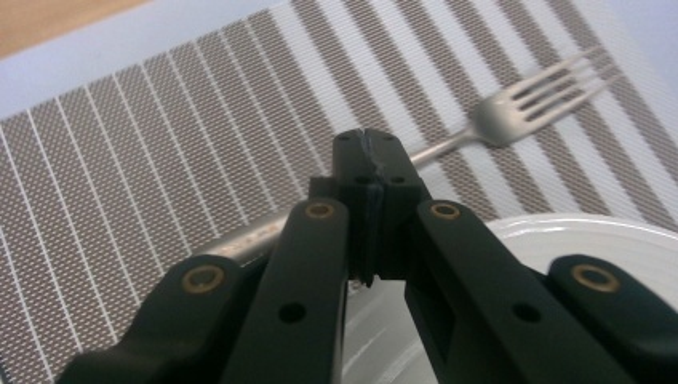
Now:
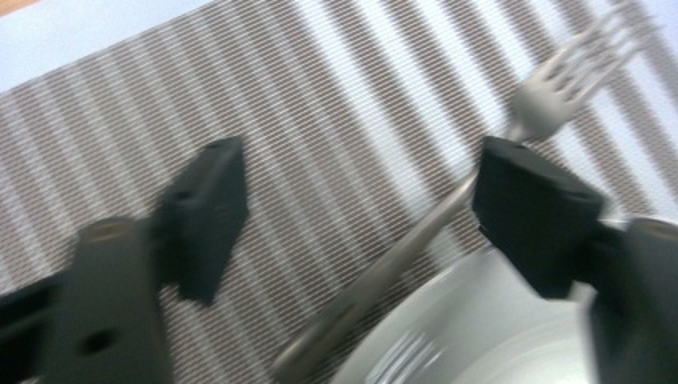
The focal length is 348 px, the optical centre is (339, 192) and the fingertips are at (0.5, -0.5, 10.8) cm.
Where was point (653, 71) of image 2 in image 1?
[616, 102]
